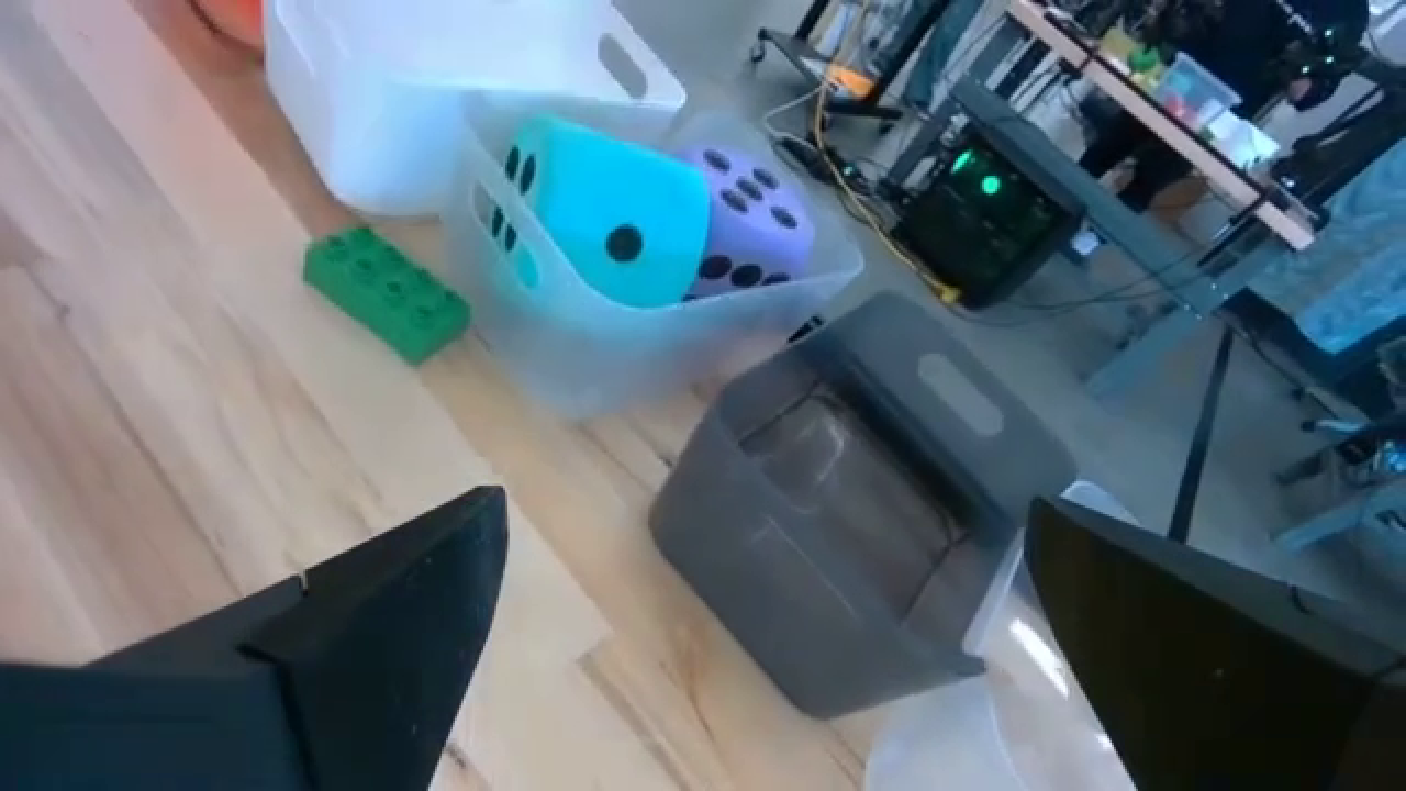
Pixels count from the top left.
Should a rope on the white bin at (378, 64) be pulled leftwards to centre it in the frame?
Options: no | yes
no
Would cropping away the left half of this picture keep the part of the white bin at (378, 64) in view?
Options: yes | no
no
